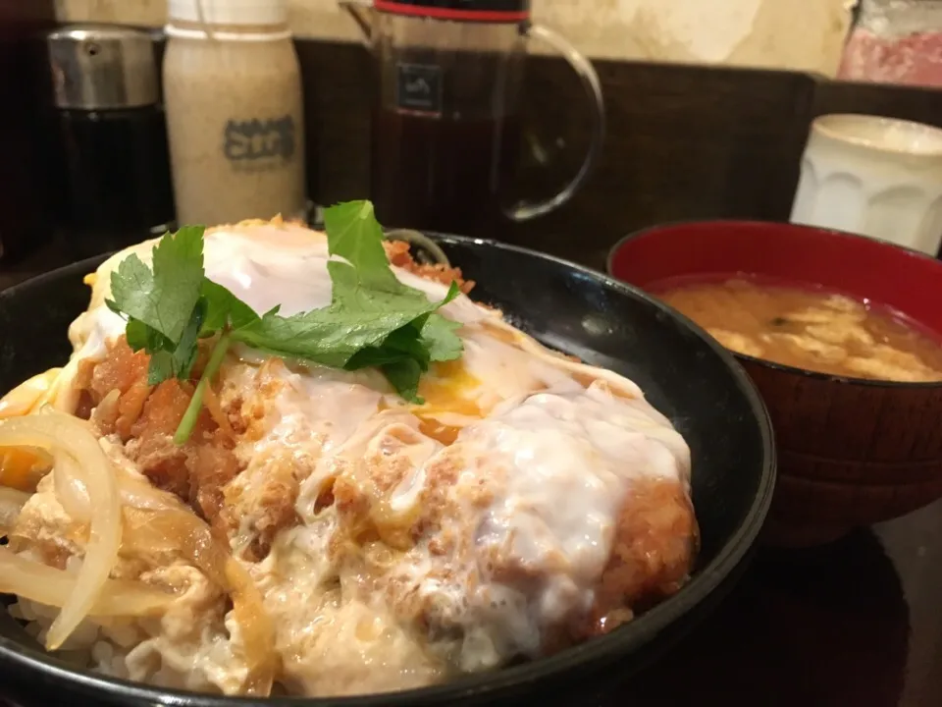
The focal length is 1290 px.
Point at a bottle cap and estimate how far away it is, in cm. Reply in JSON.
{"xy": [102, 67], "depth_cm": 48.9}
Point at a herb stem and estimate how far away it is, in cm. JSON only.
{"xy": [201, 391], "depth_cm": 31.2}
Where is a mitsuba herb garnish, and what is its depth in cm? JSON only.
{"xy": [307, 337], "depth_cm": 31.8}
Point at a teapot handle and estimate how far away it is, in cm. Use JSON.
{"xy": [596, 125], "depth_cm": 50.0}
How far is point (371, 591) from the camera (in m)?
0.288
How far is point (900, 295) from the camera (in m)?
0.435
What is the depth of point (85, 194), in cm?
51.2
